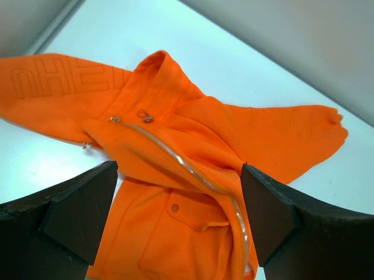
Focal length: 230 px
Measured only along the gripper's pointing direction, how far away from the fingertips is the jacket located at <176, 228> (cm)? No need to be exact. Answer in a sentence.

Counting only the direction the gripper points, the jacket located at <176, 228> is ahead of the jaw tips by 7 centimeters.

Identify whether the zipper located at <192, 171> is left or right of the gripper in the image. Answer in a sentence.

Measured against the claw, the zipper located at <192, 171> lies right.

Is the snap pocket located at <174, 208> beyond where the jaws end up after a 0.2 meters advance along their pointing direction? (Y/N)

N

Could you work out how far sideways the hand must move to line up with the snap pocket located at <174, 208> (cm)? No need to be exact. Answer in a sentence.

Lining my fingers up with the snap pocket located at <174, 208> takes a sideways move of 2 centimeters to the left.

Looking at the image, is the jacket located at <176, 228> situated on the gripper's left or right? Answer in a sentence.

Relative to the gripper, the jacket located at <176, 228> is on the left.

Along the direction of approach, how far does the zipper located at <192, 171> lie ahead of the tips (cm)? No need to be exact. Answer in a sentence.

The along-axis distance from the fingertips to the zipper located at <192, 171> works out to 12 centimeters.

